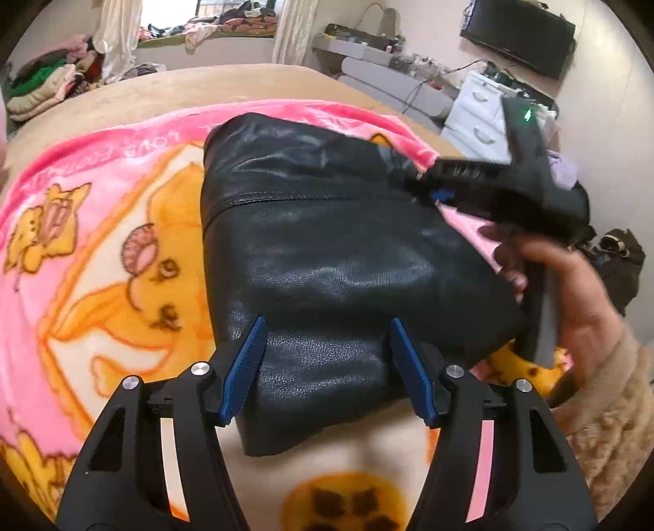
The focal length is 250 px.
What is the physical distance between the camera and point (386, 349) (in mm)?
120

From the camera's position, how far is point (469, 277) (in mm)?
147

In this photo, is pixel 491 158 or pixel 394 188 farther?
pixel 491 158

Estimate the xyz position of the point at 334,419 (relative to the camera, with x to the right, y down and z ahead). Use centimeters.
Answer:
(0.4, 7.6, 10.2)

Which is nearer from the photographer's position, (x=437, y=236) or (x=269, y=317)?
(x=269, y=317)

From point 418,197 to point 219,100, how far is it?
66.0 centimetres

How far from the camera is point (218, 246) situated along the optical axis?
0.145 meters

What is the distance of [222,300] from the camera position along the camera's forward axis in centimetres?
12.5

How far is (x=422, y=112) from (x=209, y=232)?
5.356ft

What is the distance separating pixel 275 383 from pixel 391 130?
605 mm

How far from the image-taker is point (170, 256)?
0.219m

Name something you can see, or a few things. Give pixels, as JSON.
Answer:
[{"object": "pink cartoon blanket", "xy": [102, 253]}]

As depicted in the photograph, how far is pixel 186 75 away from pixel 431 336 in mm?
1358

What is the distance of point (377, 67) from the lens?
4.891 feet

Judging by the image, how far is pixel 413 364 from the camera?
0.081 m

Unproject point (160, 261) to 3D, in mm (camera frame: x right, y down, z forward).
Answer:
(-165, 1, 211)

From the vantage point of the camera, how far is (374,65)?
1.515 metres

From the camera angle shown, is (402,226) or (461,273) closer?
(461,273)
